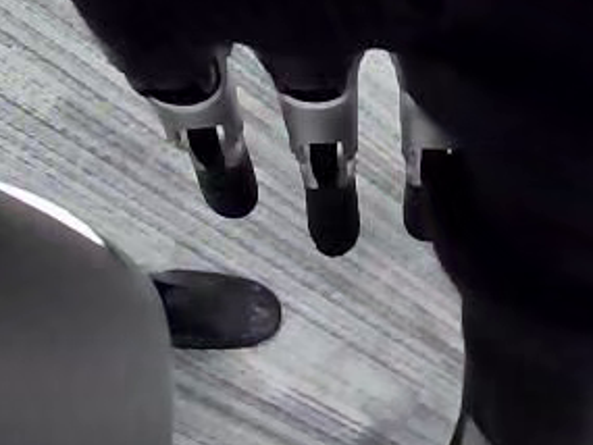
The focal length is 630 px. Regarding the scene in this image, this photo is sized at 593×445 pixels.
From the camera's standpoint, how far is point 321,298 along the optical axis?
61.3cm

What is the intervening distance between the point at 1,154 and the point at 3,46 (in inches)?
3.33

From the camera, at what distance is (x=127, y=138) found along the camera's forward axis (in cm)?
59.1

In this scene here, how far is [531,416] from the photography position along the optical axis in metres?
0.071

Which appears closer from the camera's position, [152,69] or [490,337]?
[490,337]

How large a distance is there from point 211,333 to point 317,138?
0.411m

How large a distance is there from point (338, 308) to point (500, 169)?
557 mm

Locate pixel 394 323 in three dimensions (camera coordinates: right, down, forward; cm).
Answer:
(9.9, 10.2, 62.5)

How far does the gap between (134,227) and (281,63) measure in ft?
1.614

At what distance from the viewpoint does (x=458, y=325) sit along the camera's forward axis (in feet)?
2.086

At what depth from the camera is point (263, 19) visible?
3.68 inches

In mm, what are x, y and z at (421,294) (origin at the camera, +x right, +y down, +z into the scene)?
(128, 73, 631)

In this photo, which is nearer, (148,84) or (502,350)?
(502,350)

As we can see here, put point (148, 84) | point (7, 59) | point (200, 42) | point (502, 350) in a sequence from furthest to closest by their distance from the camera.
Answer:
point (7, 59) > point (148, 84) > point (200, 42) > point (502, 350)

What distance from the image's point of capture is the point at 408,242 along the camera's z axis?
2.067 feet

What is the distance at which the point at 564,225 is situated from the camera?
0.203 ft

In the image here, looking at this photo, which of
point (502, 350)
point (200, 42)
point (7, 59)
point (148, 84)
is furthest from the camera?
point (7, 59)

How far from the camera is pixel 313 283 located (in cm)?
61.3

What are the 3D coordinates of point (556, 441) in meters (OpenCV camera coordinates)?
(0.032, 0.027, 0.071)

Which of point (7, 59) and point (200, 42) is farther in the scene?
point (7, 59)

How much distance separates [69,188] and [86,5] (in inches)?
19.88

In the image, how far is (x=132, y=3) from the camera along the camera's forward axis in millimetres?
96

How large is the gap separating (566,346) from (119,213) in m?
0.554
